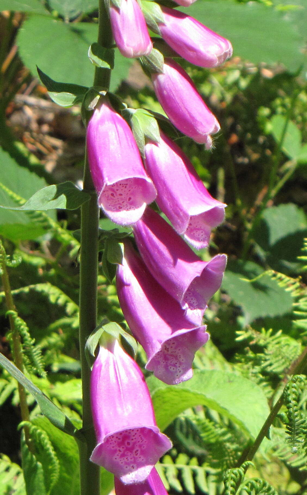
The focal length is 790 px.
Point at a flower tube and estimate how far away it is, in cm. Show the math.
Position in the image: (124, 417)
Endpoints: (108, 337), (136, 482)
Span in pixels = √((136 − 108)² + (482 − 337)²) = 148 px
Real span ≈ 4.6 cm
Depth = focal length × real span / span in pixels = 790 × 4.6 / 148 = 24.6 cm
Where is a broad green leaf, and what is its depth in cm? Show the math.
Position in the image: (213, 397)
Endpoints: (150, 391), (268, 405)
Span in pixels = √((268 − 150)² + (405 − 391)²) = 119 px
Real span ≈ 4.8 cm
Depth = focal length × real span / span in pixels = 790 × 4.8 / 119 = 31.9 cm
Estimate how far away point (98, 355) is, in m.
0.254
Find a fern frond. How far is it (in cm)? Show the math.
Position in the image: (28, 346)
Endpoints: (12, 310), (41, 376)
Span in pixels = √((41 − 12)² + (376 − 310)²) = 72 px
Real span ≈ 2.8 cm
Depth = focal length × real span / span in pixels = 790 × 2.8 / 72 = 30.7 cm
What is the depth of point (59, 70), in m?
0.358
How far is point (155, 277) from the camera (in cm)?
25.4
